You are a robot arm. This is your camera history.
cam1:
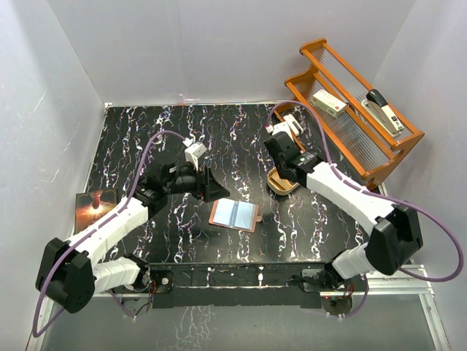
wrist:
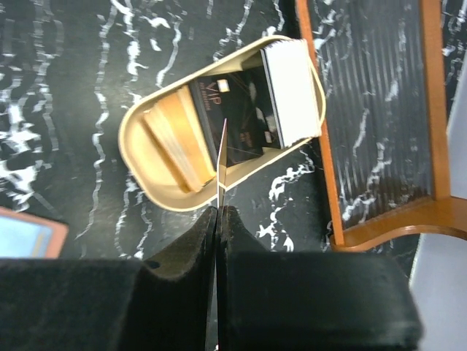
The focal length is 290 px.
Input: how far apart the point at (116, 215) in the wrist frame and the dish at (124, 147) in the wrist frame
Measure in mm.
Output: 79 mm
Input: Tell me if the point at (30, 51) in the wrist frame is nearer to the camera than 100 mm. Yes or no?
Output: no
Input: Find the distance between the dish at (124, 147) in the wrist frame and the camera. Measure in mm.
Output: 228 mm
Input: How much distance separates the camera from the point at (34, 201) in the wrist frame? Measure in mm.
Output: 248 mm
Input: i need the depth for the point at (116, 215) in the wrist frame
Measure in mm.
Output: 273 mm
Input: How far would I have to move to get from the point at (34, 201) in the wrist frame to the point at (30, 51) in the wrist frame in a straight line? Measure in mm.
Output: 125 mm
